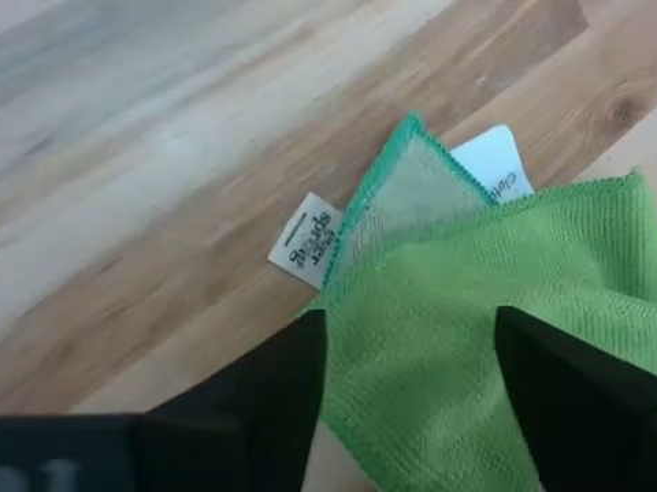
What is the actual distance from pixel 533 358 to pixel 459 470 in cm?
5.4

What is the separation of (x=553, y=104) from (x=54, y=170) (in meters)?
0.163

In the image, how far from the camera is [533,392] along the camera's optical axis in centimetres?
8.2

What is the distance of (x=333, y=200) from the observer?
13.8 cm

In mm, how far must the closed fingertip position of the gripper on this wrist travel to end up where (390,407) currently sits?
26

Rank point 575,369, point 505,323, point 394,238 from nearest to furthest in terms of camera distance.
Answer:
point 575,369 → point 505,323 → point 394,238

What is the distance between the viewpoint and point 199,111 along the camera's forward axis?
12.8 centimetres

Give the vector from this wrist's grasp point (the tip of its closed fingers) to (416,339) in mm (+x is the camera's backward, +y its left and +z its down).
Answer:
(-13, -5, 6)

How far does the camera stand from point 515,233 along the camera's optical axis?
141 mm

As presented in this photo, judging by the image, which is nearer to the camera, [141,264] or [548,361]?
[548,361]

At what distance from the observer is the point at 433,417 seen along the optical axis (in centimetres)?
11.7

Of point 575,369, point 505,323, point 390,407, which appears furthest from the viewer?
point 390,407

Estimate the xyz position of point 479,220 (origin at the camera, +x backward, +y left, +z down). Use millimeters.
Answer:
(-141, -50, -8)

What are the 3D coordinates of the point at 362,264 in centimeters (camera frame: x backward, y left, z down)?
(-13.0, -1.0, 0.5)

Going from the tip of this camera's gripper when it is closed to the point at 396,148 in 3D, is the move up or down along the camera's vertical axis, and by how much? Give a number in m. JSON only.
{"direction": "up", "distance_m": 0.051}

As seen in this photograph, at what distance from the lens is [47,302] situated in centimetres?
12.0

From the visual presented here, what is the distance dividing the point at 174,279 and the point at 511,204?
110mm

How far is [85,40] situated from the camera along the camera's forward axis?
0.121m

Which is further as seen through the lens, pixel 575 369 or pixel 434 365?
pixel 434 365

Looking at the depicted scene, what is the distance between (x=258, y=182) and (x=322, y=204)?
0.020 metres

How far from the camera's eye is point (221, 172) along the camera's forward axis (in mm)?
130

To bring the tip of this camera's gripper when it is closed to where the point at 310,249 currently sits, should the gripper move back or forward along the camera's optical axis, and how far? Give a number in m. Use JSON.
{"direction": "forward", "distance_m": 0.028}

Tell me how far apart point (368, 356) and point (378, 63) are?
9.1 centimetres

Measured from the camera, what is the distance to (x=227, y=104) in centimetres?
13.0

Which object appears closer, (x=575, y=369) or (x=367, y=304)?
(x=575, y=369)

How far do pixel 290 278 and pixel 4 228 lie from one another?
0.240ft

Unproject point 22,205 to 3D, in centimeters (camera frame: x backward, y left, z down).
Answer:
(-11.8, 7.7, -1.0)
